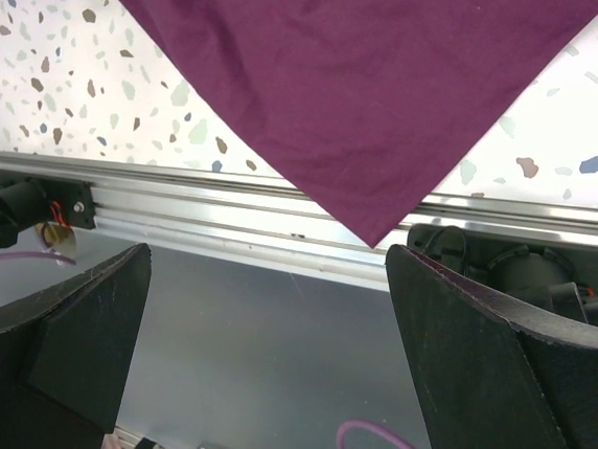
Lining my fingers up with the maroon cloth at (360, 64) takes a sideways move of 7.5 centimetres right.
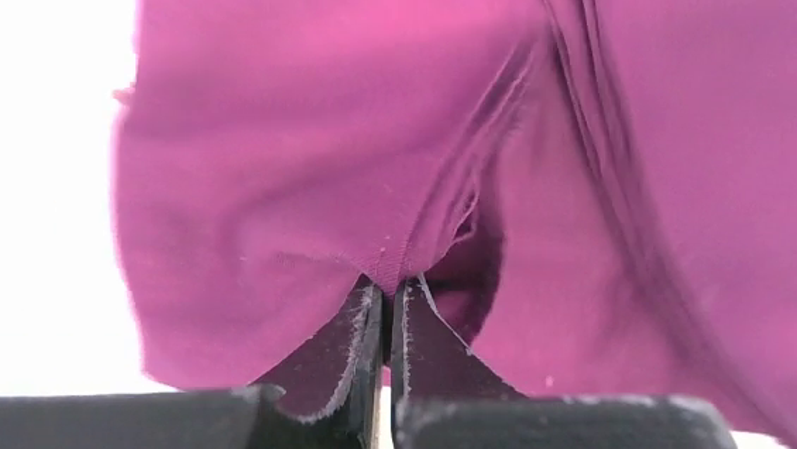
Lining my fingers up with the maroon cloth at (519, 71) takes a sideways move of 4.5 centimetres right.
